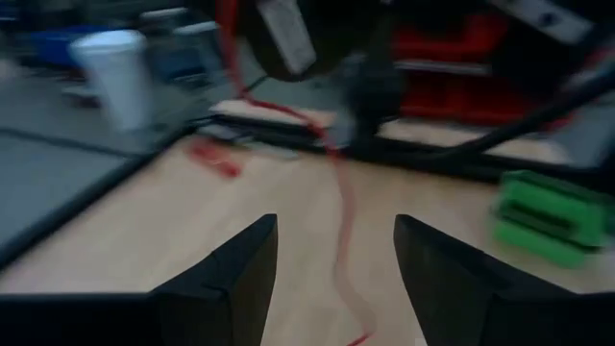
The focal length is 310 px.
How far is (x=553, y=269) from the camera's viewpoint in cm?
37.1

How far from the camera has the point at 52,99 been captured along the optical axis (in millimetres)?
2821

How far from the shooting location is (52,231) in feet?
1.35

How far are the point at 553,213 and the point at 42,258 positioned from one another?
2.221 feet

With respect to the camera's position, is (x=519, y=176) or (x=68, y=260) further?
(x=519, y=176)

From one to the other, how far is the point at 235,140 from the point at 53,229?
0.30 meters

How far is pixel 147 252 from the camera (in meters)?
0.39

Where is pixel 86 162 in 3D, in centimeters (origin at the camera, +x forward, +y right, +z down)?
(197.6, -143.4, -8.3)

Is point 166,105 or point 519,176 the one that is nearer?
point 519,176

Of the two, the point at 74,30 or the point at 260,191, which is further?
the point at 74,30

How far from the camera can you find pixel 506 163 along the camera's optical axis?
0.53 metres

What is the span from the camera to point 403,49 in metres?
1.71

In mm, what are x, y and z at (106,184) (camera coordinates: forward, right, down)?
(485, -320, 13)

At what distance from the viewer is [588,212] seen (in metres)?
0.41

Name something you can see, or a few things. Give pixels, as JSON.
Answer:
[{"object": "loose strand", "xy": [346, 208]}]

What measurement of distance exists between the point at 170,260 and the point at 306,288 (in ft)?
0.56

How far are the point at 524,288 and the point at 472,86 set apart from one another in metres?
2.02

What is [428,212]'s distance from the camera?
0.45 meters
